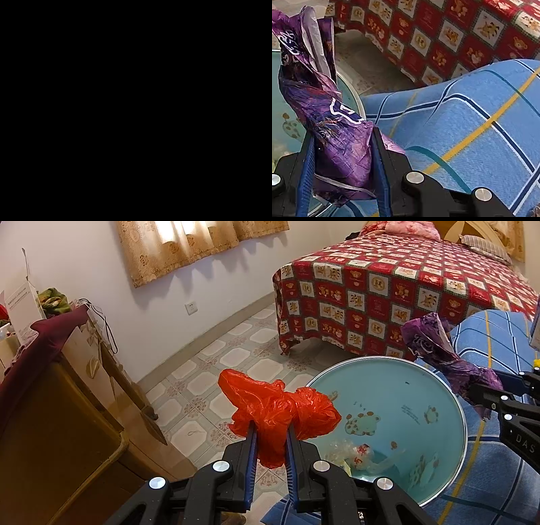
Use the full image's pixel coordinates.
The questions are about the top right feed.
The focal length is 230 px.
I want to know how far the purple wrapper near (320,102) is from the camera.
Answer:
~4.4 in.
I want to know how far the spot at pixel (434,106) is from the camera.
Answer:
~11.3 in.
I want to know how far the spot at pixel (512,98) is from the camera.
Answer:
~10.4 in.
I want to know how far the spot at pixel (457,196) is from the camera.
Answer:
~3.2 in.
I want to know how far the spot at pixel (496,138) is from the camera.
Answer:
~8.7 in.
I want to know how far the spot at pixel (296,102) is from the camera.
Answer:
~4.4 in.
